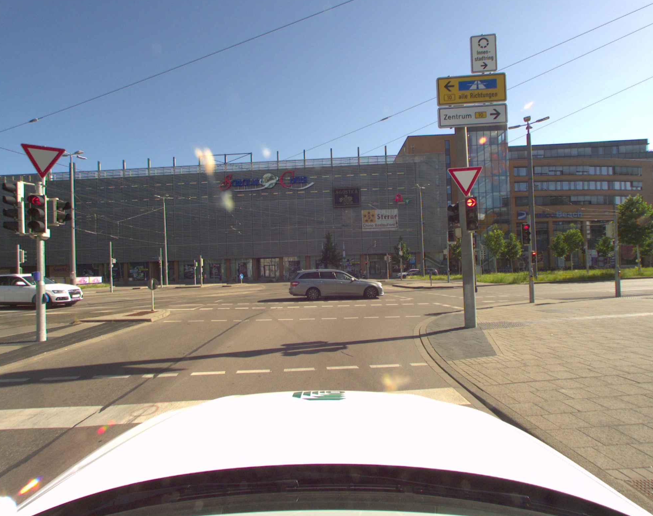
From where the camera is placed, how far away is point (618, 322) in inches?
301

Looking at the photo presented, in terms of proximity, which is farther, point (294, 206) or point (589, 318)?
point (294, 206)

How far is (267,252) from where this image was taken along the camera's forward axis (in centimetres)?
6291

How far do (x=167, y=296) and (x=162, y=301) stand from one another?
14.3 ft

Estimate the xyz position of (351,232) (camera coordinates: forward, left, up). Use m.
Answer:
(62.82, -4.71, 4.83)

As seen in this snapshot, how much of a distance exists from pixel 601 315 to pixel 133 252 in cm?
7178

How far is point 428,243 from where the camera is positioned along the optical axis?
63.0 metres

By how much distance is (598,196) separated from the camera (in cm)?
7006

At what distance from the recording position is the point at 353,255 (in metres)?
63.3

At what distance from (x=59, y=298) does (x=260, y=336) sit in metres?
13.1

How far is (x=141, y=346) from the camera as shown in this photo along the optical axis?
252 inches

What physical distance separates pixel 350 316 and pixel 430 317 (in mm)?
2534

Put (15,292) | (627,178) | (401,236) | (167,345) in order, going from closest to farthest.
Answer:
(167,345) → (15,292) → (401,236) → (627,178)

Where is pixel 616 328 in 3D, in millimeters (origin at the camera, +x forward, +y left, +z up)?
(6939, -6062, -1477)

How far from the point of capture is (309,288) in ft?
51.8

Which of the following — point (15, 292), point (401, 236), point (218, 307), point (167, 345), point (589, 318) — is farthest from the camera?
point (401, 236)

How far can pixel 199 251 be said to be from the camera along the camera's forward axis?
63.2 m

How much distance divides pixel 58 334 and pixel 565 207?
8412cm

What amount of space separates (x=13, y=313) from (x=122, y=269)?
190ft

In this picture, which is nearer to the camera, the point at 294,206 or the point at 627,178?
the point at 294,206

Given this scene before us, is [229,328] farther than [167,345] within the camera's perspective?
Yes

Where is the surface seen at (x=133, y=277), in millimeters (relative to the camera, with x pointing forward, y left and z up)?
(63703, 39379, -3977)

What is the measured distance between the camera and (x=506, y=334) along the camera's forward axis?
6934 mm
